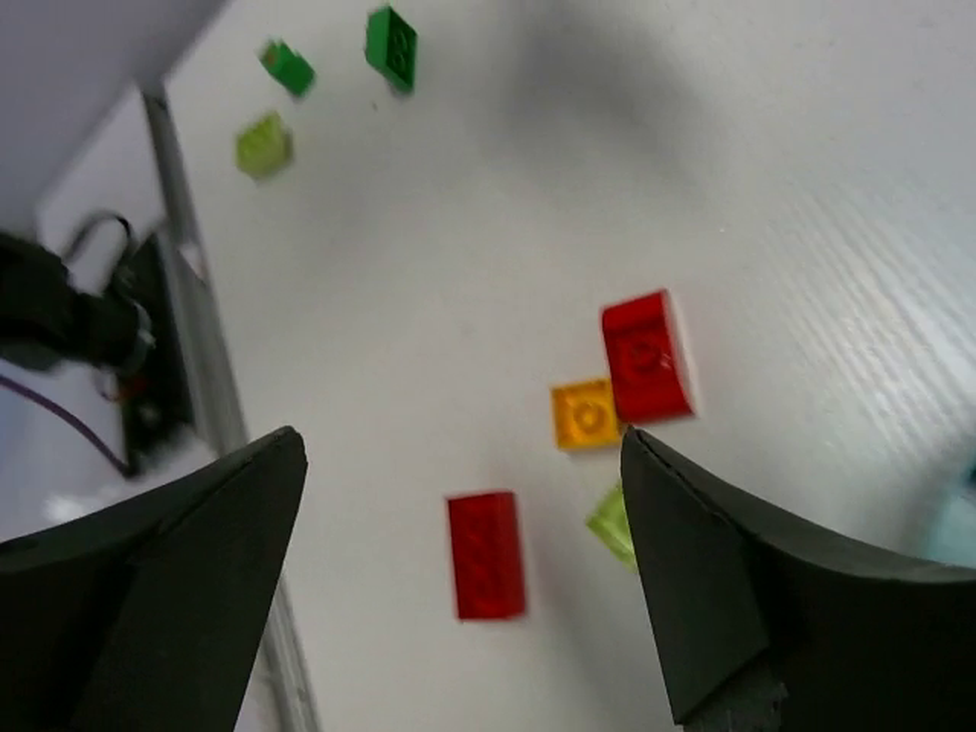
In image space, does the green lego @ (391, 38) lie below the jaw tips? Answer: No.
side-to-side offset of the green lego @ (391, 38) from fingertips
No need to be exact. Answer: It's 6 centimeters to the left.
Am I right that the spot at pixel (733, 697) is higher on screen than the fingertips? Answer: No.
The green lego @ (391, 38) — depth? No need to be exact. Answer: Estimated at 40 centimeters.
